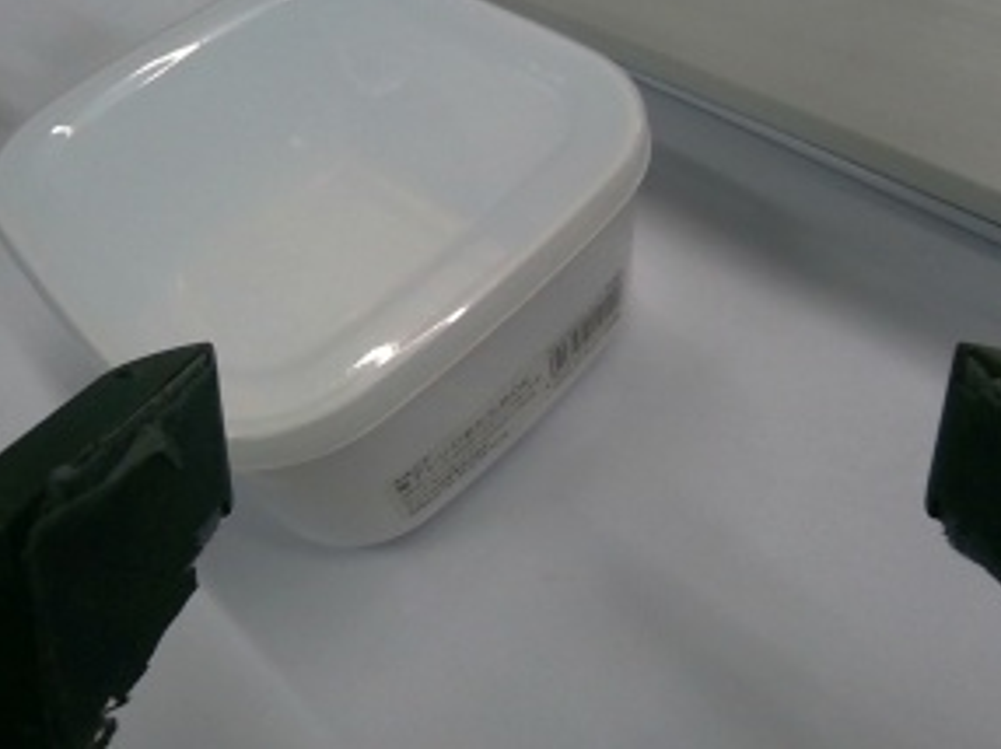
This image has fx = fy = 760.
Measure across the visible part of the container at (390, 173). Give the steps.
True size ≈ 12.7 cm
Edge pixels: (176, 26), (545, 404)
Size in pixels = sqrt((545 - 176)^2 + (404 - 26)^2) = 528 px
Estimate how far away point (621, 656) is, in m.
0.152
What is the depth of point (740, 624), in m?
0.153
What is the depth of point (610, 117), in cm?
14.9
